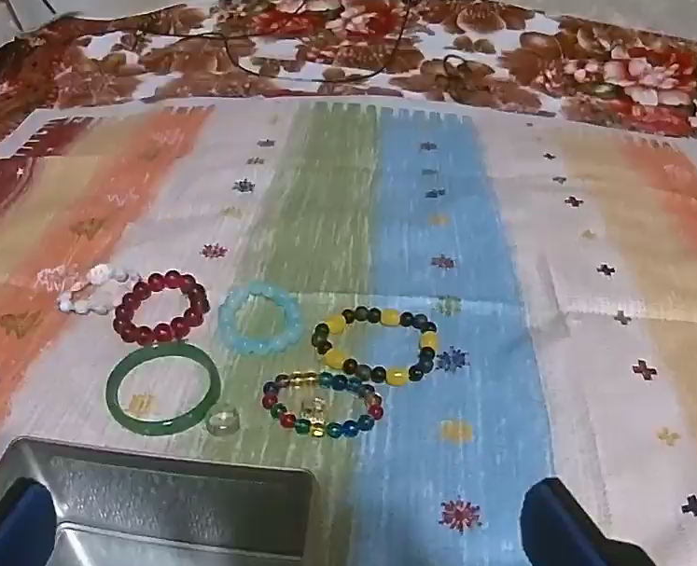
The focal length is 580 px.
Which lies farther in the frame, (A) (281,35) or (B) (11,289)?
(A) (281,35)

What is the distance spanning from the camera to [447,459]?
0.308m

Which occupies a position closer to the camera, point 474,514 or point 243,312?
point 474,514

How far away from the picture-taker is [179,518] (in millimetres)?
245

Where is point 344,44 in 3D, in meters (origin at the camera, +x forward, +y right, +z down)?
(0.950, 0.000, -0.421)

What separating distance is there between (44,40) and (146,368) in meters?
0.967

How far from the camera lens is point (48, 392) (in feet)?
1.097

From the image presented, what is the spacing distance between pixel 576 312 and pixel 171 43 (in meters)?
0.872

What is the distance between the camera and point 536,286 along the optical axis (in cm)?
43.8

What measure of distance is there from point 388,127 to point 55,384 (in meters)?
0.502

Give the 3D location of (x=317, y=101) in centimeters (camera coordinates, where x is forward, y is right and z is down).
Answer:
(76.6, -3.9, -25.2)

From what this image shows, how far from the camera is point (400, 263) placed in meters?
0.464

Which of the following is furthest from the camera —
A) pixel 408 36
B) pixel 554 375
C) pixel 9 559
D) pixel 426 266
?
pixel 408 36

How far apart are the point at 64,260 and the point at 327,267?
0.762ft

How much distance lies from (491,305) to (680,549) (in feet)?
0.739

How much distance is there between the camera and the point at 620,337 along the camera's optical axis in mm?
392

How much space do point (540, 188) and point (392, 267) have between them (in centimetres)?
22.2

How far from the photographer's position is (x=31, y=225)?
20.21 inches

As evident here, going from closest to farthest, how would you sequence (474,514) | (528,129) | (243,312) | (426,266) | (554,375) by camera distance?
(474,514) < (554,375) < (243,312) < (426,266) < (528,129)

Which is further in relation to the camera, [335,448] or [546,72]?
[546,72]

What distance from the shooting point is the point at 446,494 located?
0.288 m

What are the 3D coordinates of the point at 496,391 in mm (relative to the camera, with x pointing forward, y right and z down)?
(351, 95, 67)

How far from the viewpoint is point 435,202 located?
0.546m
